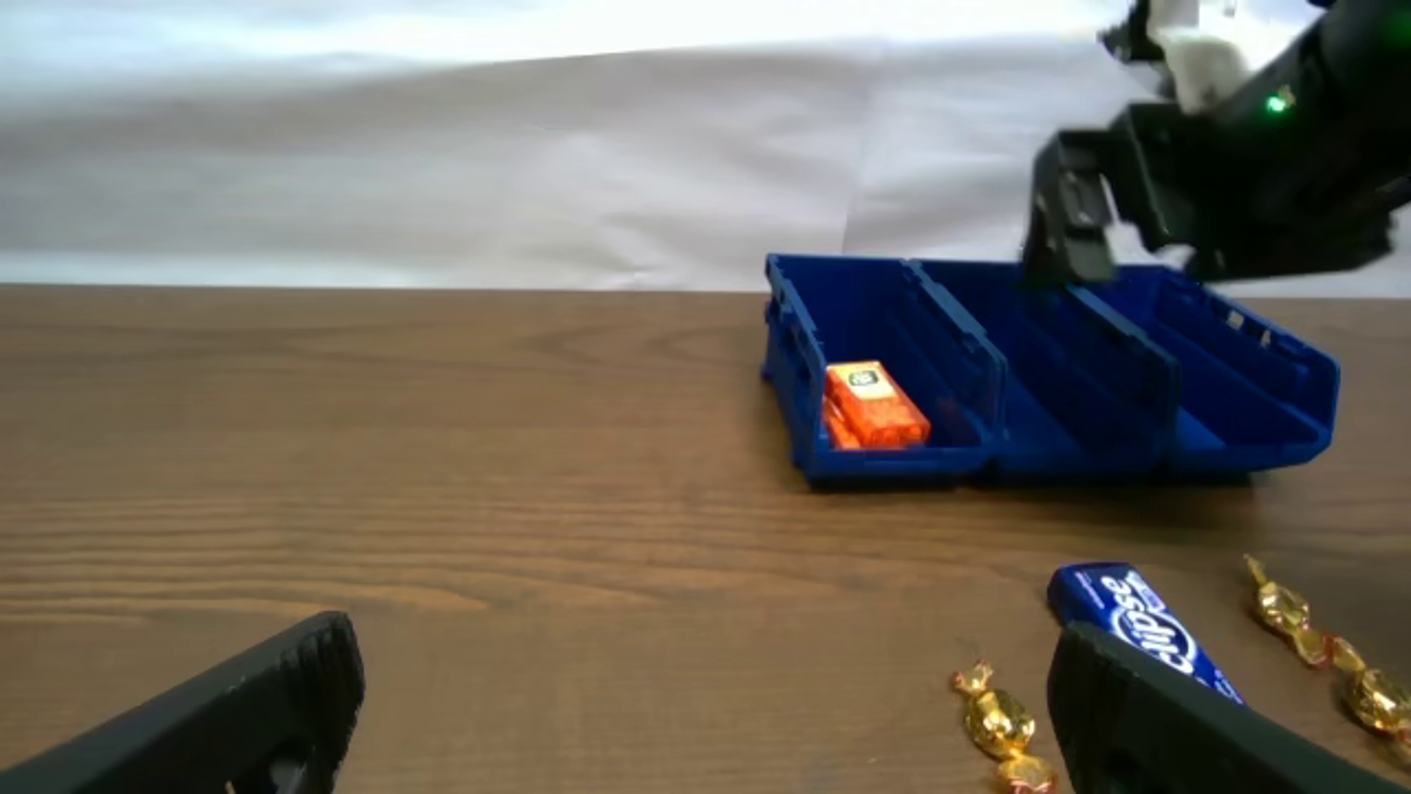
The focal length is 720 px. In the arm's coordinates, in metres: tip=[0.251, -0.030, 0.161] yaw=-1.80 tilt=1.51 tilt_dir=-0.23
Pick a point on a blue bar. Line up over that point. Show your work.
Blue bar: at (1129, 618)
Going straight down, the gripper lands: below the image
Offset right in the image ≈ 0.185 m
Offset up in the image ≈ 0.158 m
Image right, in the arm's axes = (cos(yaw), sin(yaw)) = (cos(-1.80), sin(-1.80)) = (-0.227, -0.974)
Image up, in the arm's axes = (-sin(yaw), cos(yaw)) = (0.974, -0.227)
Move = offset right × image right + offset up × image up = 0.185 × (-0.227, -0.974) + 0.158 × (0.974, -0.227) = (0.112, -0.216) m
New position = tip + move = (0.251, -0.030) + (0.112, -0.216) = (0.363, -0.246) m
Distance to move = √(0.112² + (-0.216)²) = 0.243 m
Lined up to begin with (within 0.02 m)? 0.243 ≥ 0.02, so no
